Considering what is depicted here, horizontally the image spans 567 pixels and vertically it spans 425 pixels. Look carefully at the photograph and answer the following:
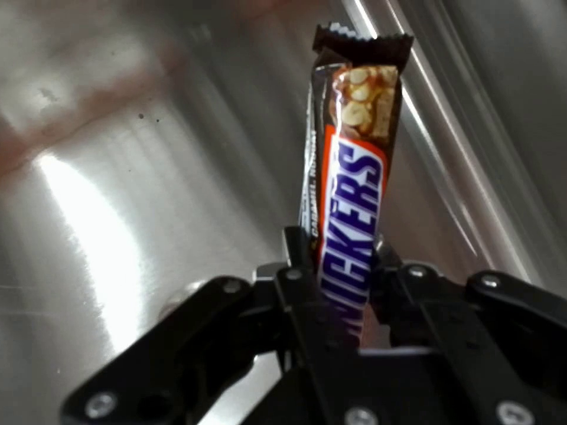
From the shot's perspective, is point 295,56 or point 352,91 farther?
point 295,56

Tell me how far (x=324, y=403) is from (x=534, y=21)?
16.9 cm

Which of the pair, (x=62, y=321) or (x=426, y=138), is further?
(x=62, y=321)

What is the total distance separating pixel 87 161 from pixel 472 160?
223mm

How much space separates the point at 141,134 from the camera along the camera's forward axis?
256 mm

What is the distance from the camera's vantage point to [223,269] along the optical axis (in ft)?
0.881

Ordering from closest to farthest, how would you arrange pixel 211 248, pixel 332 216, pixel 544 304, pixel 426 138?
1. pixel 544 304
2. pixel 332 216
3. pixel 426 138
4. pixel 211 248

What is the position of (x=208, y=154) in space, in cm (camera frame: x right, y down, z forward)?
(-4.6, -3.5, 25.9)

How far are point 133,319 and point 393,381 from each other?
22.0 cm

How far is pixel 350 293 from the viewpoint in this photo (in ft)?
0.469

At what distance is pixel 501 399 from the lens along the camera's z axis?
0.248ft

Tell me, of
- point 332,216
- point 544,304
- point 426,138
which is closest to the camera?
point 544,304

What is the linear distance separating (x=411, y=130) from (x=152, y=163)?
6.03 inches

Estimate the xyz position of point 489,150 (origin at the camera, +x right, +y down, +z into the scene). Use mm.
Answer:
(105, -32, 229)

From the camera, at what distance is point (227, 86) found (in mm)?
253

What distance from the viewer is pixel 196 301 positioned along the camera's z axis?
113 millimetres

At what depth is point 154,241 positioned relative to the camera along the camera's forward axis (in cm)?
26.5

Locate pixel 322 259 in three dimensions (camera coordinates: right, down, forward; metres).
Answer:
(0.012, 0.015, 0.141)

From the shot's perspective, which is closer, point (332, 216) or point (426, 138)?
point (332, 216)

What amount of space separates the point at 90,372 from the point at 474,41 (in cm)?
28.9

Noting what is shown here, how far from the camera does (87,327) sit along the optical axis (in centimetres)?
27.0

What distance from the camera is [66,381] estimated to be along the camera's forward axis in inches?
10.78

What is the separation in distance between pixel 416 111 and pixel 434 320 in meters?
0.171
